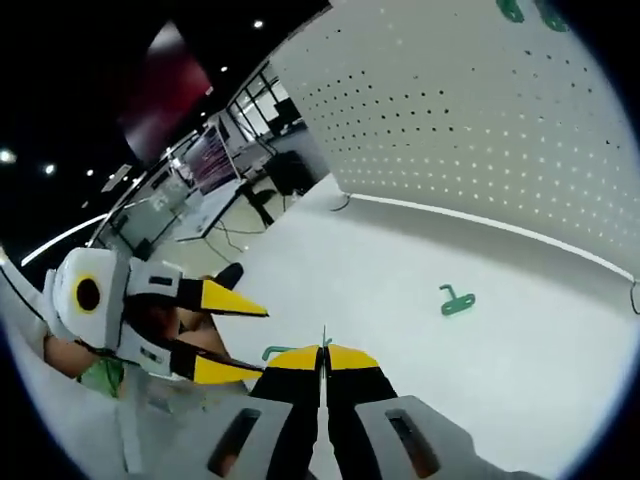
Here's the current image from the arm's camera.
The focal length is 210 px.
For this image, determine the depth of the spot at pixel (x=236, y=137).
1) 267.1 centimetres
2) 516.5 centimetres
2)
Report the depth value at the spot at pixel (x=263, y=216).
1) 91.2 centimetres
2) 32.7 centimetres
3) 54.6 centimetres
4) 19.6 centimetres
1)
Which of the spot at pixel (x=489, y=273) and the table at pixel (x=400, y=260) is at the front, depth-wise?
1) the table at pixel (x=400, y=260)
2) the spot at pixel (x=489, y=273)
2)
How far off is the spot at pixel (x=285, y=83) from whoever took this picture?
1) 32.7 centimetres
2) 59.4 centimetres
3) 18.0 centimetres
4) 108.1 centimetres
1)
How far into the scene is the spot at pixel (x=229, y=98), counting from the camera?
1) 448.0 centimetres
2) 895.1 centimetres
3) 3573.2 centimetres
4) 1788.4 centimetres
1)
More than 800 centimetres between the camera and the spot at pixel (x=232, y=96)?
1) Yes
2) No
2)
